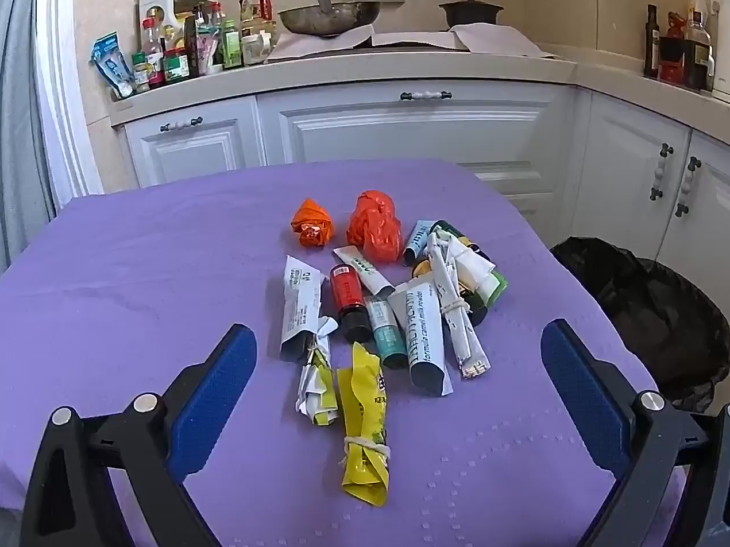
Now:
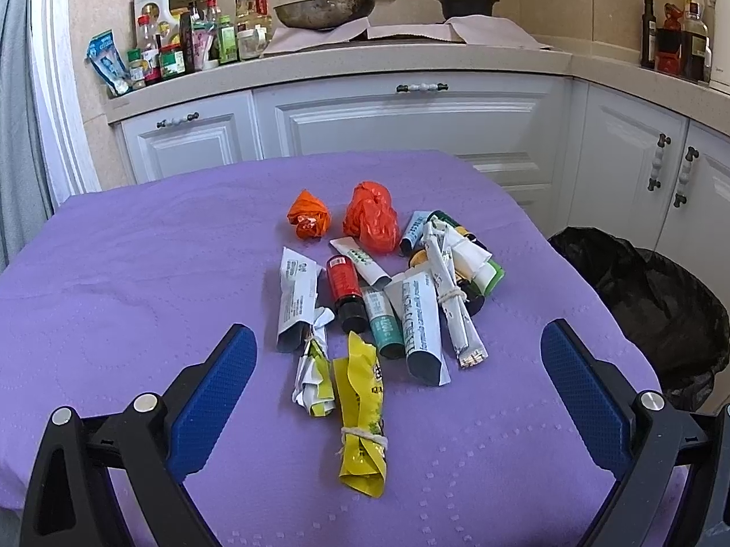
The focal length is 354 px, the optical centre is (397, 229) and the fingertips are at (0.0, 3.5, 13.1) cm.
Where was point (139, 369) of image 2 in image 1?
[140, 372]
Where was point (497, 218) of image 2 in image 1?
[500, 228]
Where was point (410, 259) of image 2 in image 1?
[414, 269]
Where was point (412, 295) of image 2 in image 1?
[416, 305]
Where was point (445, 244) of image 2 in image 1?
[449, 254]
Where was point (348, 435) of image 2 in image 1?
[351, 444]
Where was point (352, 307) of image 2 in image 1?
[356, 317]
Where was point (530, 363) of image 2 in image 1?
[533, 373]
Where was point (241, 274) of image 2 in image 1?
[244, 279]
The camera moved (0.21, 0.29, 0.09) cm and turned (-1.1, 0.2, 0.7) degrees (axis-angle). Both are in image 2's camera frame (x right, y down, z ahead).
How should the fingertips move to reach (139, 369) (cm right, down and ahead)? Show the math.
In image 1: (140, 372)
Lens distortion: too large to triangulate
Estimated depth ~ 20.1 cm
Right of the camera ~ -19.7 cm
Down from the camera ~ 10.7 cm
From the fingertips = (right, down, depth) - fingertips = (-19.7, 10.7, 20.1) - (0.0, 3.5, 13.1) = (-19.7, 7.2, 7.0) cm
Between the fingers? no
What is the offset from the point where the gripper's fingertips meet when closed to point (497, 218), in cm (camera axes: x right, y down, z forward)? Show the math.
In image 1: (500, 228)
Lens distortion: small
Corrected for the turn = (500, 228) rotated by (1.1, -0.2, -0.7) degrees = (499, 220)
Shift in x = 499 - 497 = 2 px, too small to triangulate
Estimated depth ~ 37.3 cm
Right of the camera ~ 10.9 cm
Down from the camera ~ -1.2 cm
From the fingertips = (right, down, depth) - fingertips = (10.9, -1.2, 37.3) - (0.0, 3.5, 13.1) = (10.9, -4.7, 24.2) cm
Between the fingers? no
